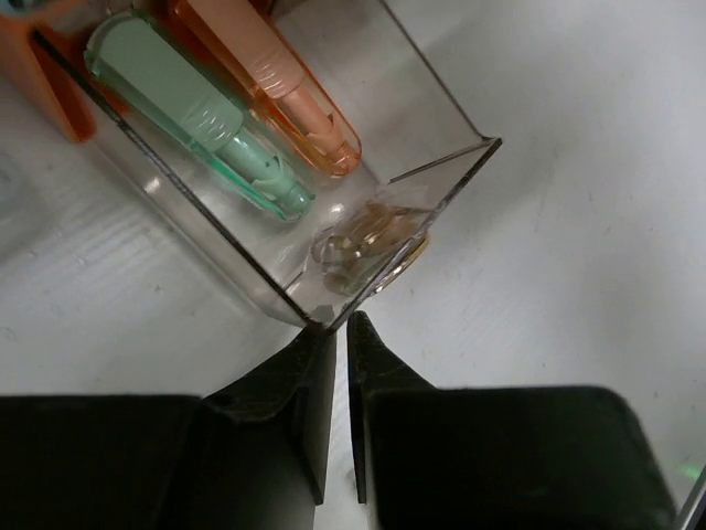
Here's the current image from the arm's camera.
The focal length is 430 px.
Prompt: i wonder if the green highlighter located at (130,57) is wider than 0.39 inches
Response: Yes.

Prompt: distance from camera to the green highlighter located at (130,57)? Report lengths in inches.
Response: Approximately 4.5 inches.

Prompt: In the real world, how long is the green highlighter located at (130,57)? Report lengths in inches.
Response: Approximately 3.2 inches.

